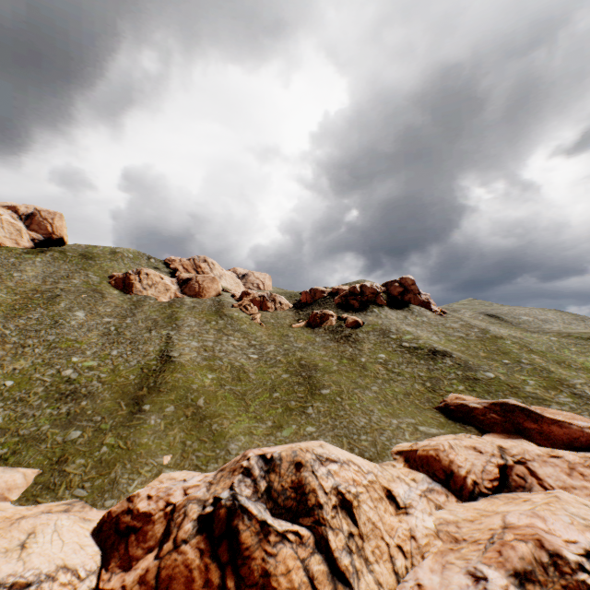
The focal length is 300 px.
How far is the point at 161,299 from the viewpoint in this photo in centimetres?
6519

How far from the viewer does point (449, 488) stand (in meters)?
22.3

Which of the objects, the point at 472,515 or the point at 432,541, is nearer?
the point at 432,541

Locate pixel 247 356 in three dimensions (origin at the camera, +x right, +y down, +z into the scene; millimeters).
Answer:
(-7650, 9878, 47531)

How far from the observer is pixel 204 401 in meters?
34.6

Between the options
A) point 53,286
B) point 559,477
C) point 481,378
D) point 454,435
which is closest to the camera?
point 559,477

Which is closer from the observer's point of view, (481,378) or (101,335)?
(481,378)

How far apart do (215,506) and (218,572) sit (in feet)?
9.24

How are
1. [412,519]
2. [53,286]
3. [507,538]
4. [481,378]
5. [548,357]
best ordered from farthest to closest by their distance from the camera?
[53,286]
[548,357]
[481,378]
[412,519]
[507,538]

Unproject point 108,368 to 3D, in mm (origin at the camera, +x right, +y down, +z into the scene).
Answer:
(-25609, 10054, 40469)

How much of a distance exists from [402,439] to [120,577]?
2402 centimetres

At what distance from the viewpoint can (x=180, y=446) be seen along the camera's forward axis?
28125mm

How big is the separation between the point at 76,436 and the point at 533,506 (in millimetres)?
37303

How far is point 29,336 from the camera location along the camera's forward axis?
1754 inches

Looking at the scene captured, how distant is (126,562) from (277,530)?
849 cm

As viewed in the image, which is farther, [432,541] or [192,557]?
[432,541]

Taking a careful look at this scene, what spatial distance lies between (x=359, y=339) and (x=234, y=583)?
41.5m

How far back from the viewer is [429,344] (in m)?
49.5

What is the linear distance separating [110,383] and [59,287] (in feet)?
120

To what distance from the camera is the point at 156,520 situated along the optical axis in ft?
56.3

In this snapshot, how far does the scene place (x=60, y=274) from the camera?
2598 inches

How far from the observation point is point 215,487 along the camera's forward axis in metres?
18.5

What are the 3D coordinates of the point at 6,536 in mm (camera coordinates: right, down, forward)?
(-14862, 12437, 15219)
